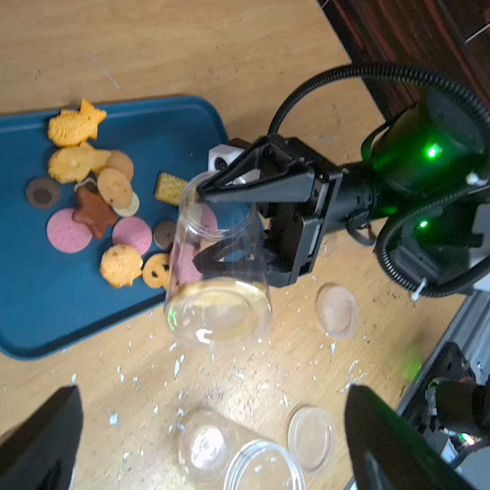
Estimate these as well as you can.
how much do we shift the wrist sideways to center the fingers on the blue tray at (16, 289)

left: 18 centimetres

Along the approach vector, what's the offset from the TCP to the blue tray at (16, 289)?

17 centimetres

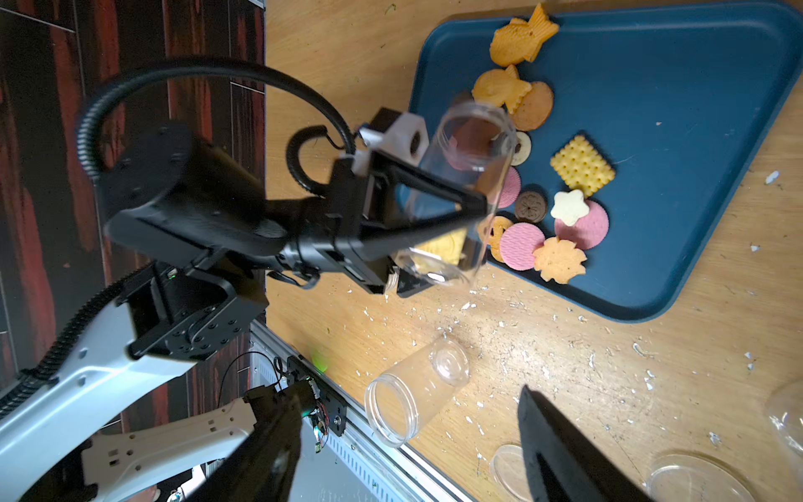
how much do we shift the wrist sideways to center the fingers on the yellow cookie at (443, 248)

right: 2 centimetres

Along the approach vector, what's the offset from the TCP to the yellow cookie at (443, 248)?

10 centimetres

